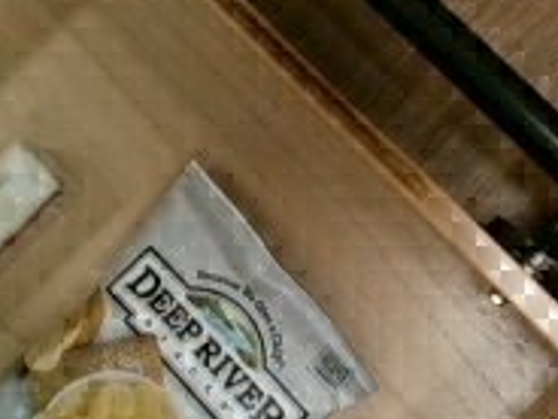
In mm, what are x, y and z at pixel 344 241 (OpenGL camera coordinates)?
(31, -15, -446)

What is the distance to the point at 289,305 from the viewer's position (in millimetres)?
419

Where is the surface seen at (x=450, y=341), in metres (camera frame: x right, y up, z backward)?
(0.079, -0.061, -0.430)

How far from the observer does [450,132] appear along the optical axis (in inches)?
17.37

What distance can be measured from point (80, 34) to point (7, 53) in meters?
0.037

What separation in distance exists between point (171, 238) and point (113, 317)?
42 mm

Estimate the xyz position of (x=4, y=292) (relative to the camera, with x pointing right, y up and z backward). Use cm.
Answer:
(-13.0, -3.9, -46.1)

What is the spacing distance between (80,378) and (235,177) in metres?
0.114

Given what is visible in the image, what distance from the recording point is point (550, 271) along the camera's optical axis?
0.349 meters

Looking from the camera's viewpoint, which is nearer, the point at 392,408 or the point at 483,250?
the point at 483,250

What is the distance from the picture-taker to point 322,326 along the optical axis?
0.419m

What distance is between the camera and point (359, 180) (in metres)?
0.446

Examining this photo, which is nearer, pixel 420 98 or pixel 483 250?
pixel 483 250

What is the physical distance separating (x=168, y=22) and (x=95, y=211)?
0.097 m

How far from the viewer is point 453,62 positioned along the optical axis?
1.229ft

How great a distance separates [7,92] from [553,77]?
0.264 m

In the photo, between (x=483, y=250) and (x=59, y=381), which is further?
(x=59, y=381)

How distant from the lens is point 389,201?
0.443 metres

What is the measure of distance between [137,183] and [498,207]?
0.172m

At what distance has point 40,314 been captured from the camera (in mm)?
458

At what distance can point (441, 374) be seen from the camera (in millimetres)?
429
